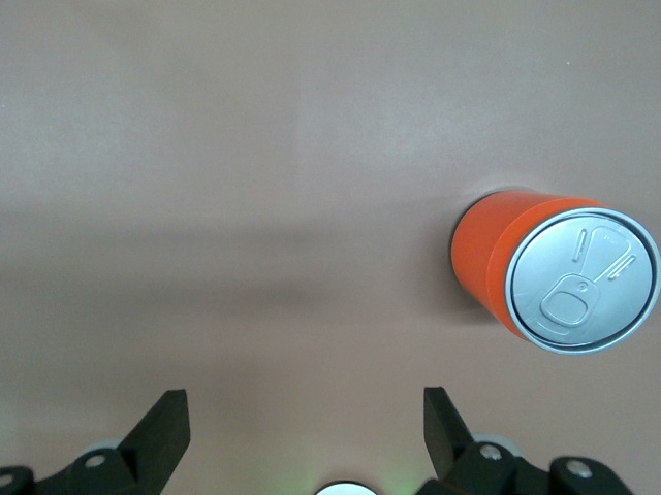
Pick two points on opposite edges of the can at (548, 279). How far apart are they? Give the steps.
Real size ≈ 16.5 cm
Edge pixels: (520, 336), (589, 199)
Size in the image = sqrt((589 - 520)^2 + (336 - 199)^2) = 153 px
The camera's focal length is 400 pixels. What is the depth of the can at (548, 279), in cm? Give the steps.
Depth = focal length * real size / size in the image = 400 * 16.5 / 153 = 43.1 cm
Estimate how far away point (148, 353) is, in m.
0.69
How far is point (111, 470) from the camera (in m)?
0.10
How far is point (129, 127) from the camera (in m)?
0.61
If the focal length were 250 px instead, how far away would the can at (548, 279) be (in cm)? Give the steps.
Depth = focal length * real size / size in the image = 250 * 16.5 / 153 = 27.0 cm
